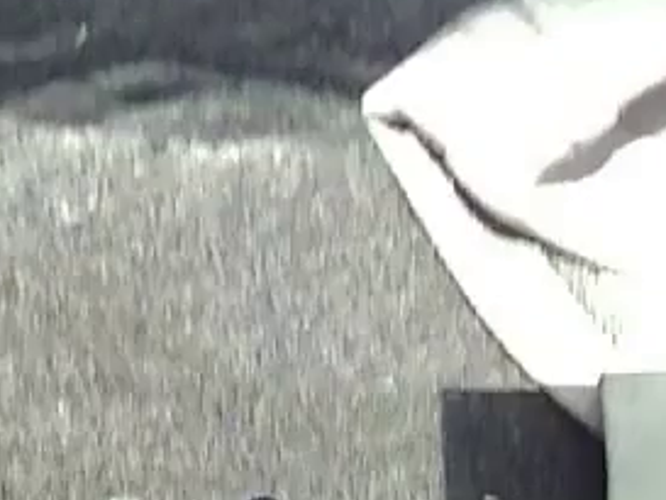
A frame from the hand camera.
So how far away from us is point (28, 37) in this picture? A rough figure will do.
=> around 145 mm
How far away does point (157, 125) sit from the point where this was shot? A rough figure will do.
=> around 150 mm
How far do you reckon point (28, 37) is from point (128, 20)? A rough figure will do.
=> around 13 mm
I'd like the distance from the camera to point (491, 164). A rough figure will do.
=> around 155 mm
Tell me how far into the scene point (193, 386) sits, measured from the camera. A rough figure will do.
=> around 161 mm
